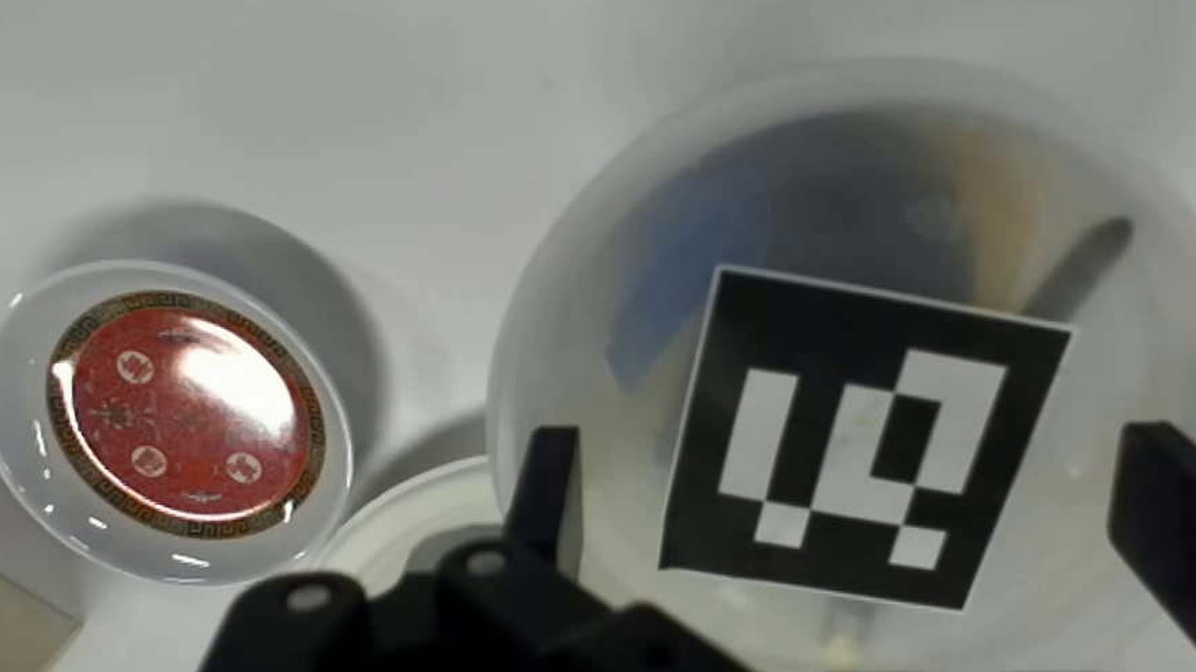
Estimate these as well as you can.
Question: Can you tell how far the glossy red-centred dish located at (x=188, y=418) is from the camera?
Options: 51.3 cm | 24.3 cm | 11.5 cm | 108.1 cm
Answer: 24.3 cm

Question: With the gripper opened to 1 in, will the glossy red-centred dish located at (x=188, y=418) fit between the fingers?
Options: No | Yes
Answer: No

